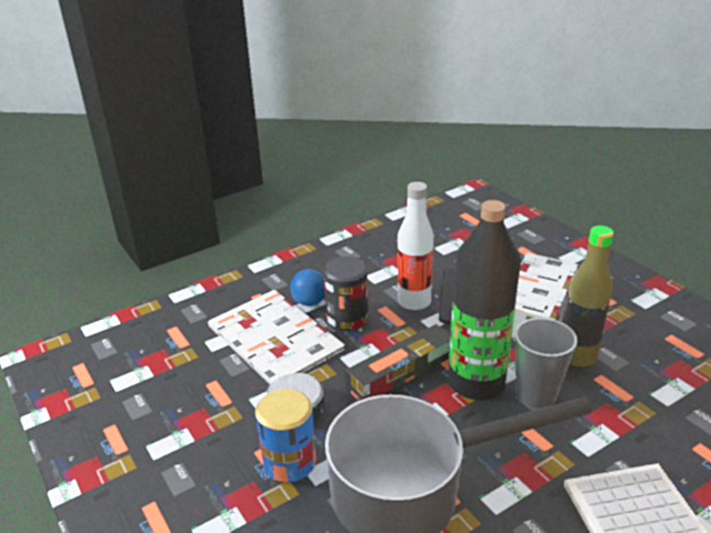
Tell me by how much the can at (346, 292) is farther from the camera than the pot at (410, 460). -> 192mm
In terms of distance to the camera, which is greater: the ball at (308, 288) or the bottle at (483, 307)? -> The ball
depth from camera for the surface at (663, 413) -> 1055mm
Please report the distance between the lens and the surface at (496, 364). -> 1047mm
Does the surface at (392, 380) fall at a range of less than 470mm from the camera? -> Nope
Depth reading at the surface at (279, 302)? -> 1281mm
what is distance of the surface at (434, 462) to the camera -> 981mm
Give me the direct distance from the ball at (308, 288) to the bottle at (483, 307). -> 366mm
